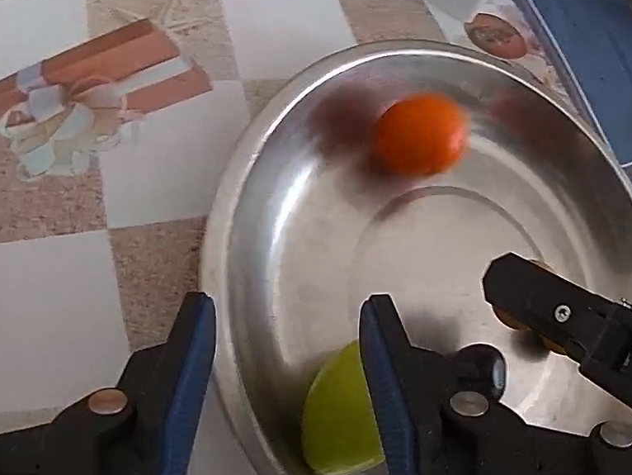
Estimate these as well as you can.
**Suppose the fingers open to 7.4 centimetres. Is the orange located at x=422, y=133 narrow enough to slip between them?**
Yes

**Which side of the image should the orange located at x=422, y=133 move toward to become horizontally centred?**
left

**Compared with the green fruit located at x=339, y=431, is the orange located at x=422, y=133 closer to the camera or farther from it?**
farther

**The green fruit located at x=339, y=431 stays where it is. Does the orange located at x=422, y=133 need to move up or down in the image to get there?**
down

